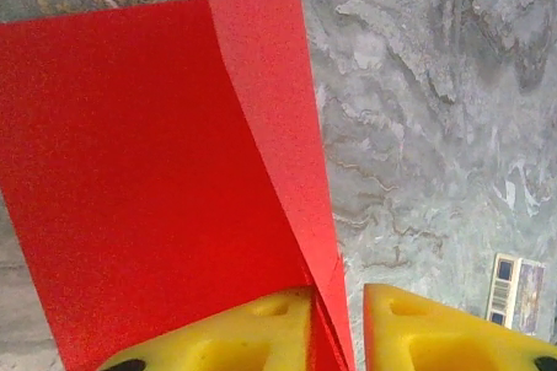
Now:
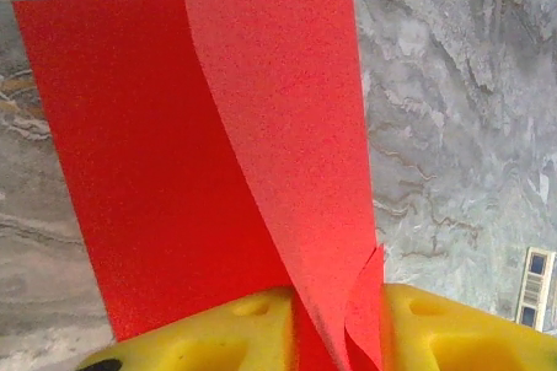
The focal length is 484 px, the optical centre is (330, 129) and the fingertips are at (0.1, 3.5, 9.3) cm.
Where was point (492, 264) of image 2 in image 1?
[458, 272]
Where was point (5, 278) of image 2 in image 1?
out of view
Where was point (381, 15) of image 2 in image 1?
[335, 29]
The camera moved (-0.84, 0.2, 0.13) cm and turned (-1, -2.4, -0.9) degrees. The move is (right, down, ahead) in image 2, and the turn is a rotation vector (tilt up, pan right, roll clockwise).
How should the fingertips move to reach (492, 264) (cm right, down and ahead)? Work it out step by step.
Same point in image 1: (458, 272)
Lens distortion: small
Without the rotation = (458, 272) rotated by (1, 2.4, 0.9) degrees = (477, 267)
Disparity in x = 477 - 492 = -15 px
Pixels from centre = 477 - 330 = 147 px
Depth = (focal length × move right - pixels from centre × move ahead) / disparity = (484 × (-0.84) - 147 × 0.13) / (-15) = (-406.56 - 19.11) / (-15) = -425.67 / (-15) = 28.4 cm
Right of the camera = (x - centre x) × depth / focal length = (492 - 330) × 28.4 / 484 = 9.5 cm
Down from the camera = (y - centre y) × depth / focal length = (264 - 129) × 28.4 / 484 = 7.9 cm
From the fingertips = (right, down, depth) - fingertips = (9.5, 7.9, 28.4) - (0.1, 3.5, 9.3) = (9.4, 4.4, 19.1) cm
Between the fingers? no
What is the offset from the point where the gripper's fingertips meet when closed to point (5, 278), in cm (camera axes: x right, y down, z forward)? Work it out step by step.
Same point in image 1: out of view, so can't triangulate
Depth ≈ 8.7 cm
Right of the camera = (x - centre x) × depth / focal length = (5 - 330) × 8.7 / 484 = -5.8 cm
Down from the camera = (y - centre y) × depth / focal length = (278 - 129) × 8.7 / 484 = 2.7 cm
From the fingertips = (right, down, depth) - fingertips = (-5.8, 2.7, 8.7) - (0.1, 3.5, 9.3) = (-5.9, -0.8, -0.6) cm
Between the fingers? no
